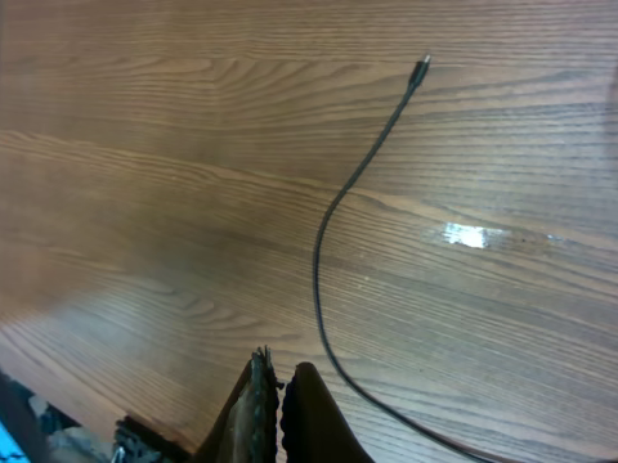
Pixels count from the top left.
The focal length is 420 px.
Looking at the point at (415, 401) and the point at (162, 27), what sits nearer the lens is the point at (415, 401).
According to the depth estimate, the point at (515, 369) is 35.8 cm from the camera.
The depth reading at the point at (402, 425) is 40.4 cm.
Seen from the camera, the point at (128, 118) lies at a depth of 55.2 cm.
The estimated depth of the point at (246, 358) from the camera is 48.2 cm.
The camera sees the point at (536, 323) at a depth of 35.0 cm.
